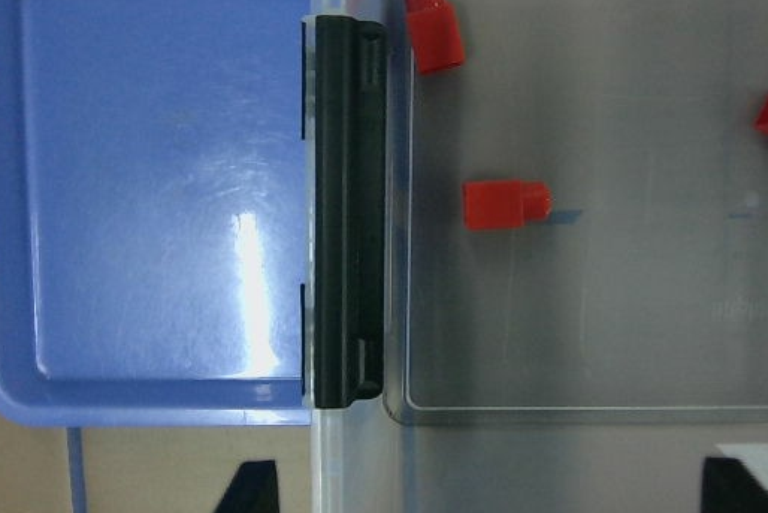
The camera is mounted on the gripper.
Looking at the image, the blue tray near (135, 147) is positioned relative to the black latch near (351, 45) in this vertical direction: down.
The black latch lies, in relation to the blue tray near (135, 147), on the right side of it in the image.
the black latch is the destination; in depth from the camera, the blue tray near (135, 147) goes closer
